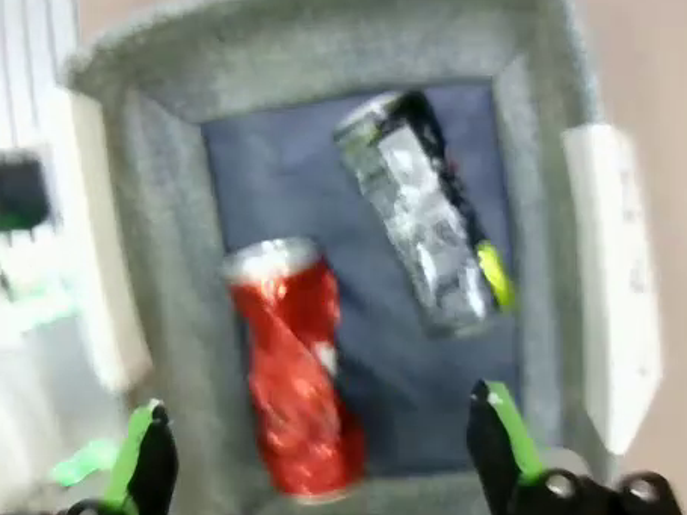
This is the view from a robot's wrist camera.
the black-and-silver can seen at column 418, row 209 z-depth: 25 cm
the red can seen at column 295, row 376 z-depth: 27 cm
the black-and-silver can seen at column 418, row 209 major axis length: 13 cm
